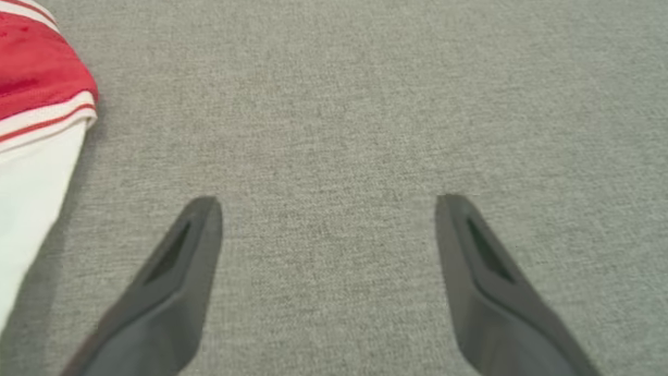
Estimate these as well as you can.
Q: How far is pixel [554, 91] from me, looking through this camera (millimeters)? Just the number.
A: 236
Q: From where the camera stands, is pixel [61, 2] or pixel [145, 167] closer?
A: pixel [145, 167]
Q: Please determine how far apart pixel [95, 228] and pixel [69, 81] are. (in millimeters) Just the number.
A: 72
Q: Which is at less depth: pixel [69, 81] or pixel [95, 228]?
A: pixel [95, 228]
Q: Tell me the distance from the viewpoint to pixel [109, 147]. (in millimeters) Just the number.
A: 205
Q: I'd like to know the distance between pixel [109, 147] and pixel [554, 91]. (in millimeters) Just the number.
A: 188
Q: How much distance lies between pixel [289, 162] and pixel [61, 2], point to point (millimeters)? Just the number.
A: 185
